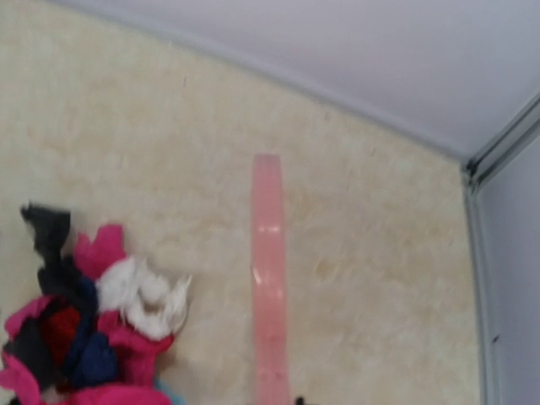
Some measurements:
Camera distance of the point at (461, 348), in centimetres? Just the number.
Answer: 39.0
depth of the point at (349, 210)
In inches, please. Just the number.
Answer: 17.5
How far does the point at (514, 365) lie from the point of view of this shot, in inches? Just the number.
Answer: 16.4
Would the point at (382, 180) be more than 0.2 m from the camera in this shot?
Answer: Yes.
